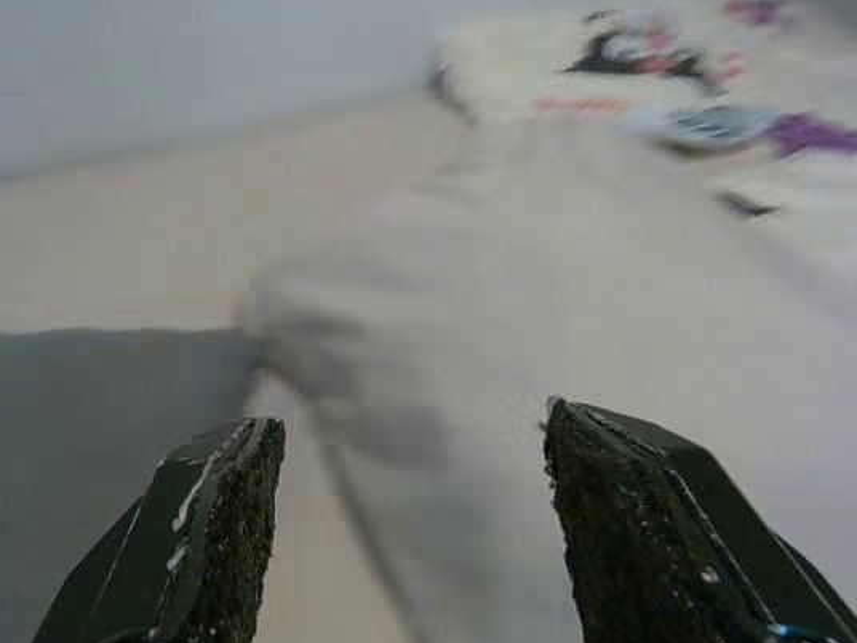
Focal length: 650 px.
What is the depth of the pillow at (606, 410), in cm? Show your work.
Physical size: about 30.8 cm
Edges: (363, 533), (827, 299)
Size in pixels = sqrt((827 - 363)^2 + (533 - 299)^2) = 520 px
Depth = focal length * physical size / size in pixels = 650 * 30.8 / 520 = 38.5 cm
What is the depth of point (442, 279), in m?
0.420
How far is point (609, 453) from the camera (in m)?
0.085
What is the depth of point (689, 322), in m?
0.356
